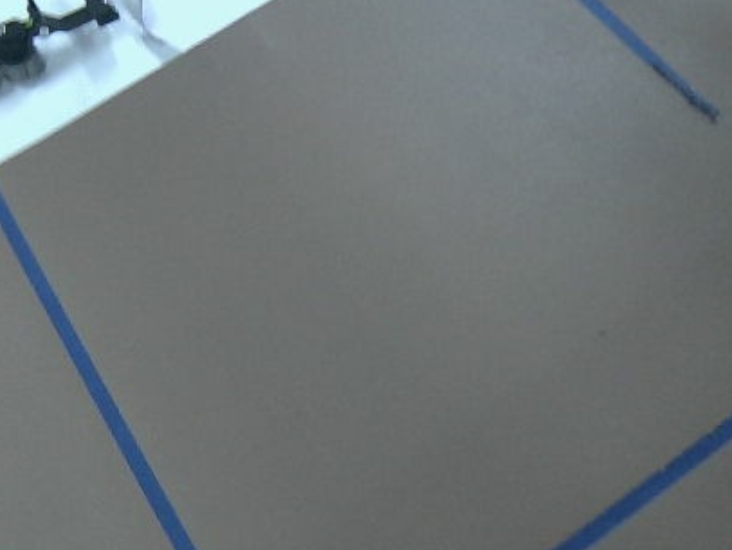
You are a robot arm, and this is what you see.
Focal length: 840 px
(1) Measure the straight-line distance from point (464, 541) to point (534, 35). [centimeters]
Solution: About 33.4 cm
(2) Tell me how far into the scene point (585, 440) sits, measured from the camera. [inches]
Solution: About 18.1 in
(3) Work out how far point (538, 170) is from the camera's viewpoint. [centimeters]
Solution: About 53.0 cm
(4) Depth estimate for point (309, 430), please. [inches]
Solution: About 18.7 in
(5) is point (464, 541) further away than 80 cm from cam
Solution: No
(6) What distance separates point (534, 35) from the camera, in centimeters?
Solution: About 57.2 cm
